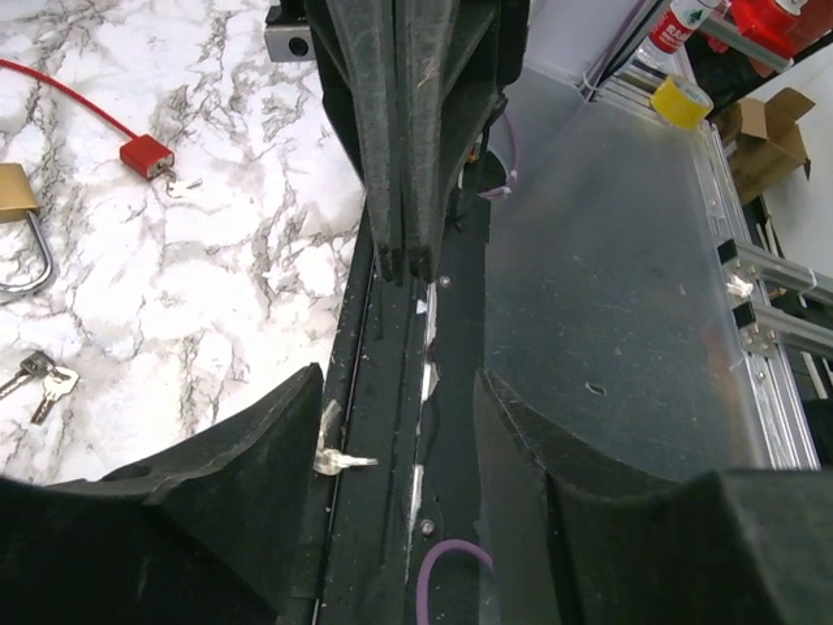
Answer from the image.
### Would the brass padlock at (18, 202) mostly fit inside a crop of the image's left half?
Yes.

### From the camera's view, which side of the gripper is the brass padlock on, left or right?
Left.

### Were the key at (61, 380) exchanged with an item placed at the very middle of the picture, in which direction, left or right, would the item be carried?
Left.

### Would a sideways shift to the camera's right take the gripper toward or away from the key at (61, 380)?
Away from.

